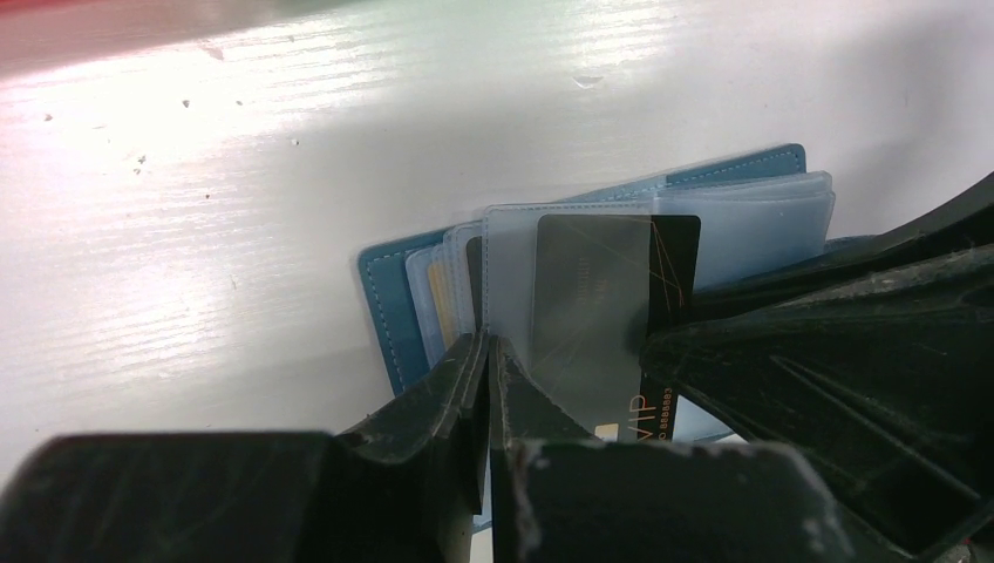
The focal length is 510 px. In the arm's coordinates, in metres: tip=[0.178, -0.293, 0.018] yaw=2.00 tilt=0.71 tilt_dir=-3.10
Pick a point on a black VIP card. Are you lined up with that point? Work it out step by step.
Black VIP card: pixel (615, 260)
Going straight down, the gripper lands at: (477, 331)
Gap right in the image ≈ 0.041 m
Gap up in the image ≈ 0.023 m
Image right, in the arm's axes = (cos(yaw), sin(yaw)) = (cos(2.00), sin(2.00)) = (-0.416, 0.909)
Image up, in the arm's axes = (-sin(yaw), cos(yaw)) = (-0.909, -0.416)
Move = gap right × image right + gap up × image up = 0.041 × (-0.416, 0.909) + 0.023 × (-0.909, -0.416) = (-0.038, 0.028) m
Goal = tip + move = (0.178, -0.293) + (-0.038, 0.028) = (0.140, -0.265) m
Length of the move = √((-0.038)² + 0.028²) = 0.047 m
Lined up (within 0.02 m)? 0.047 ≥ 0.02, so no
